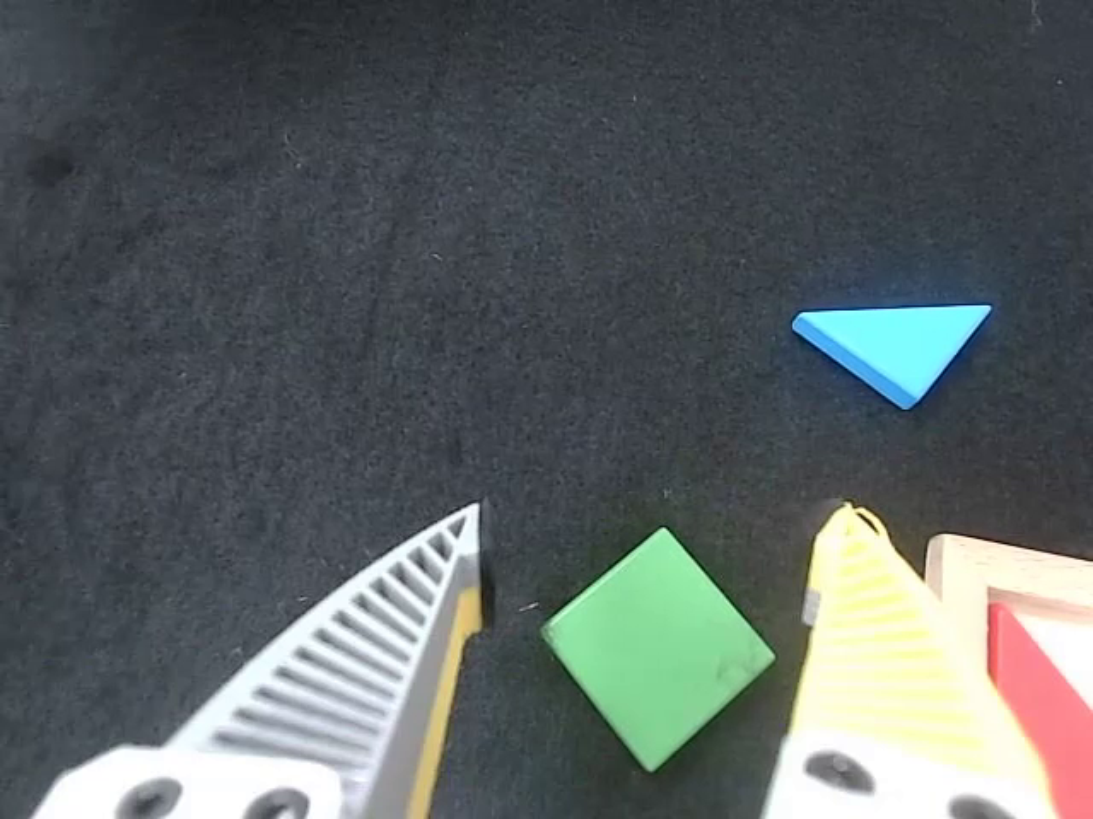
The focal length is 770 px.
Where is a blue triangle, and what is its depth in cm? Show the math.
Location: (897, 342)
Edges: (892, 308), (894, 404)
Apparent size = sqrt((894 - 892)^2 + (404 - 308)^2) = 96 px
Actual size: about 2.4 cm
Depth = focal length * actual size / apparent size = 770 * 2.4 / 96 = 19.2 cm
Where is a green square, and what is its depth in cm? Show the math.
Location: (658, 645)
Edges: (592, 703), (723, 592)
Apparent size = sqrt((723 - 592)^2 + (703 - 592)^2) = 172 px
Actual size: about 3.6 cm
Depth = focal length * actual size / apparent size = 770 * 3.6 / 172 = 16.1 cm
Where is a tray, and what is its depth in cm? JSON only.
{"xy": [1008, 582], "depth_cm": 16.6}
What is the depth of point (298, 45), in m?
0.23
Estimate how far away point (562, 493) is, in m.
0.18
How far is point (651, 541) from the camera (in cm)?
16.8
